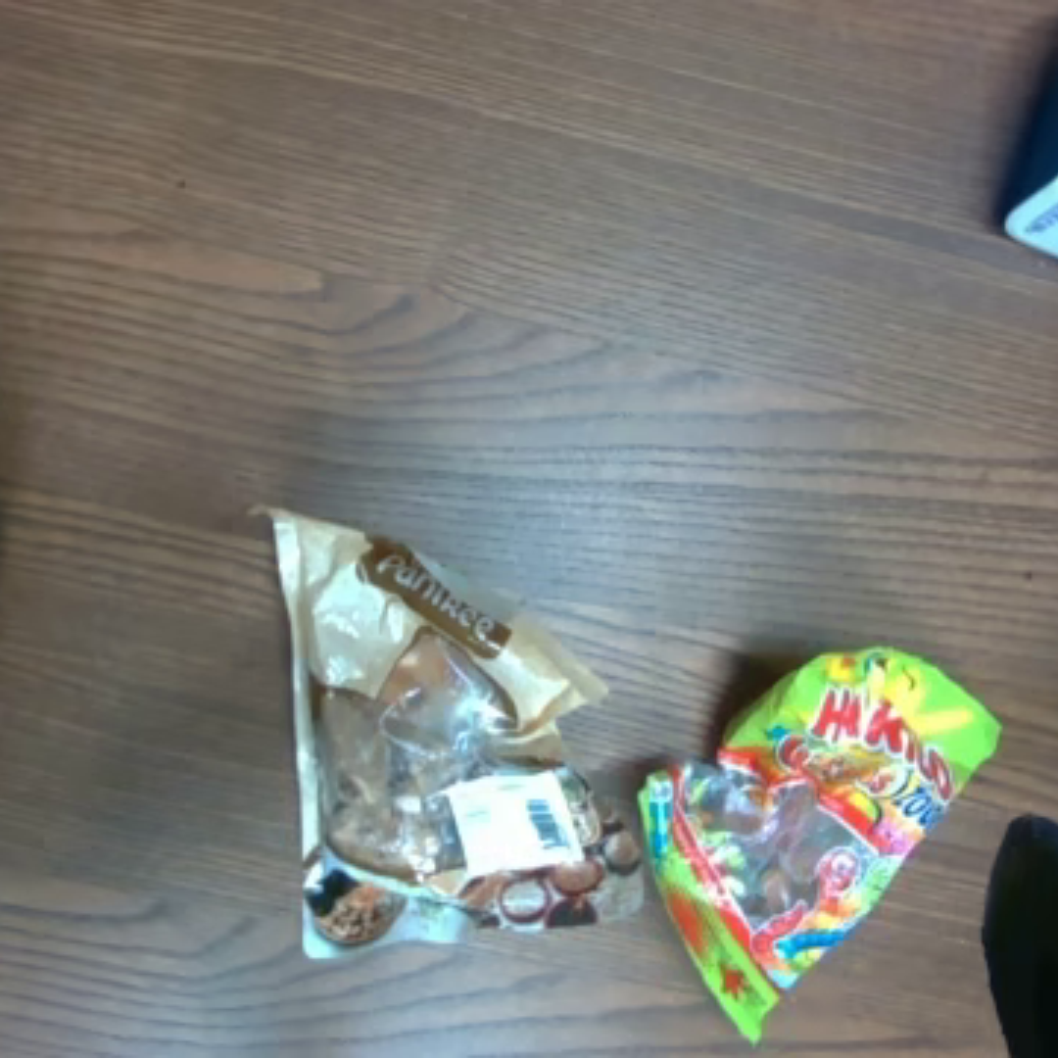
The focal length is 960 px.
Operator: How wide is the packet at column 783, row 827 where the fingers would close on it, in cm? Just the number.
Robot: 9.2
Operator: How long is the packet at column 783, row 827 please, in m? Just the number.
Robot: 0.155
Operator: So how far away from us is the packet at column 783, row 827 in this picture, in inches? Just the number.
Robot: 15.8
